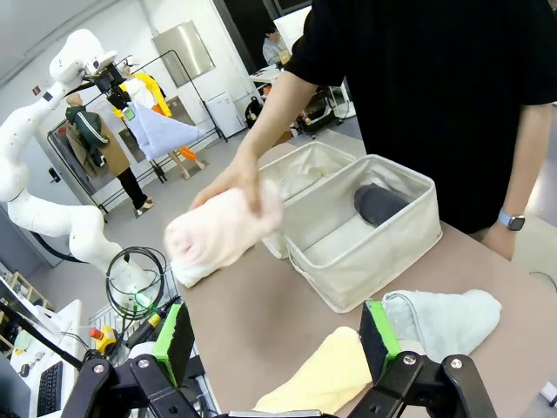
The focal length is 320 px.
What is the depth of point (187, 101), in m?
4.288
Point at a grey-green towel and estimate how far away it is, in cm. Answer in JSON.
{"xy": [444, 314], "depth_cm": 34.9}
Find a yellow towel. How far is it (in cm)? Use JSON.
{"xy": [322, 375], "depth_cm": 43.1}
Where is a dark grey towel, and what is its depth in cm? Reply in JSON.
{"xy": [379, 203], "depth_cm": 65.1}
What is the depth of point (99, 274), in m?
2.947
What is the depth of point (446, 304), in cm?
35.9
